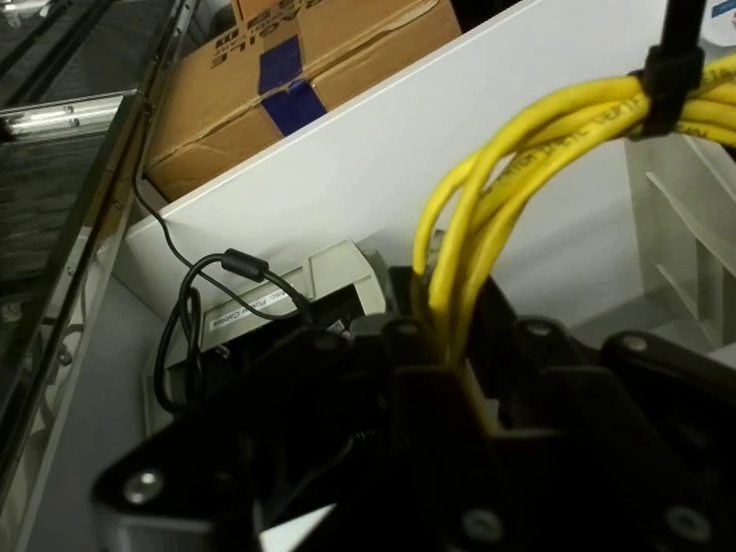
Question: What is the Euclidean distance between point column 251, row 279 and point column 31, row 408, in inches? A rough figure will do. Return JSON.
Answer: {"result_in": 7}

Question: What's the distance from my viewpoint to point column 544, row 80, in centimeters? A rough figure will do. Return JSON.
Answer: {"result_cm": 45}

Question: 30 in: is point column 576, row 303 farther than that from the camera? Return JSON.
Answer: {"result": false}

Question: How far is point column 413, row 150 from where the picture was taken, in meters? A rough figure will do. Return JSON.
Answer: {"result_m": 0.46}

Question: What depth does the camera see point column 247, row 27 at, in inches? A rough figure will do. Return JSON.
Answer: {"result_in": 28}

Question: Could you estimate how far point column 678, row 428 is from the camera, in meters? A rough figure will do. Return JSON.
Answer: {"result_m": 0.11}

